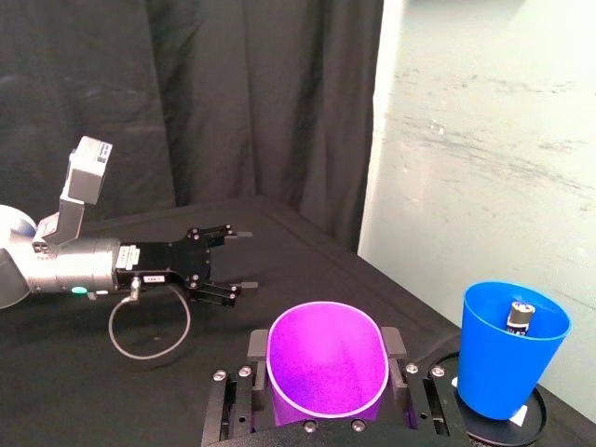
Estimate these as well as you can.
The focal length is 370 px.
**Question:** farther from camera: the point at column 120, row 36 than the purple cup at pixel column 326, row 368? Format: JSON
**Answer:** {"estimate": true}

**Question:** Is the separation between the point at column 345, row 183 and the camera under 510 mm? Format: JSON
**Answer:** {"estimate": false}

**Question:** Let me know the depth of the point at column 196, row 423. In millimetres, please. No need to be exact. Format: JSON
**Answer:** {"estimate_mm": 357}

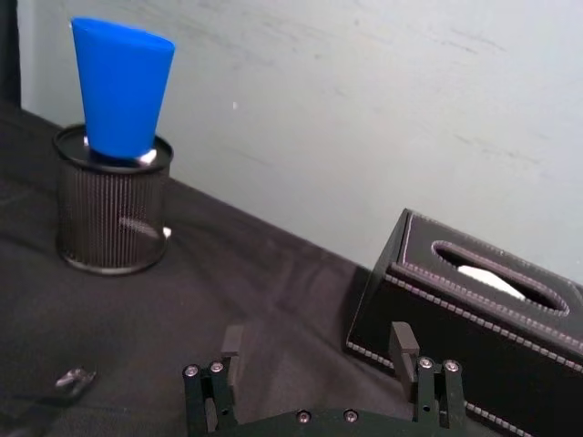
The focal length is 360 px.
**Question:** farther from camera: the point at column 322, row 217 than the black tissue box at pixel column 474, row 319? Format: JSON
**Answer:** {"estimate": true}

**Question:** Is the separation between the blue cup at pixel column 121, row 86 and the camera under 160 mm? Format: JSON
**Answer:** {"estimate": false}

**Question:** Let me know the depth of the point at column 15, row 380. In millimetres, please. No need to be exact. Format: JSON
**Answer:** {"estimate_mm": 200}

